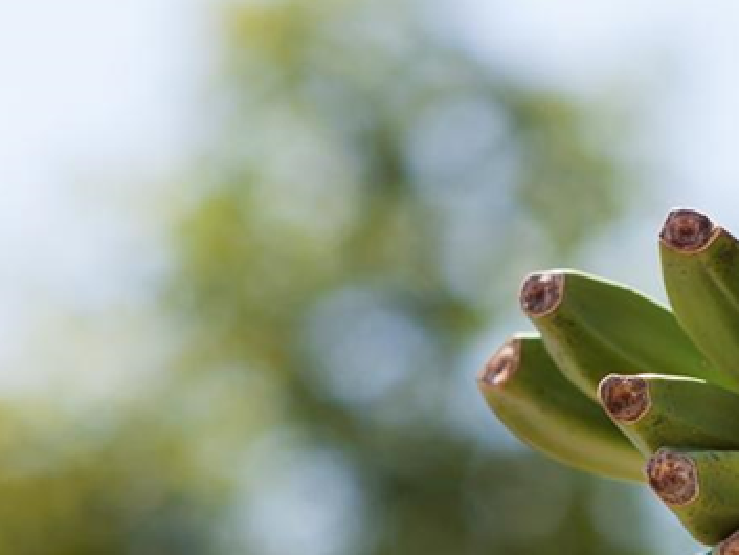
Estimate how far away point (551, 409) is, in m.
1.511
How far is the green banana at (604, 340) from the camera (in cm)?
147.5
